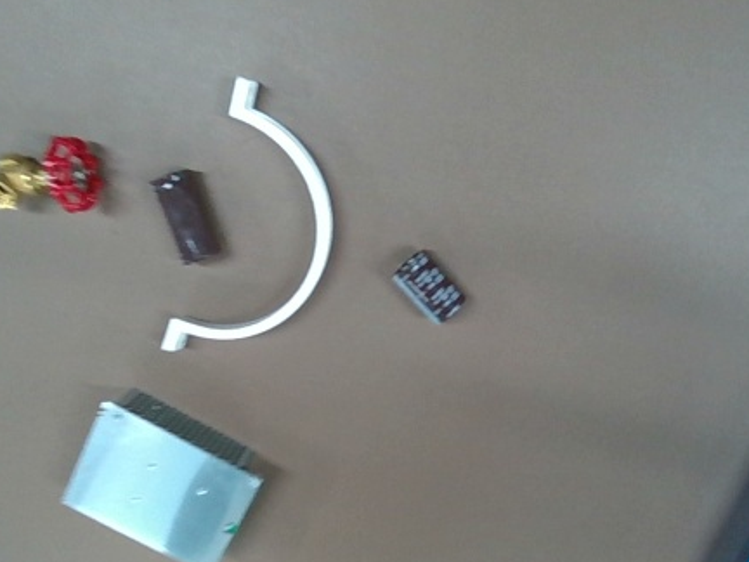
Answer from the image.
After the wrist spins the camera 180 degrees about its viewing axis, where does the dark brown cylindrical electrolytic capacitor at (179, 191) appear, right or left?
right
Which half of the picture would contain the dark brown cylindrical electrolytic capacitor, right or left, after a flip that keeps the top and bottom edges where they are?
right
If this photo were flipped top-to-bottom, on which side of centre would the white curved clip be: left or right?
left
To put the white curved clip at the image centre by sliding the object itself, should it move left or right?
right
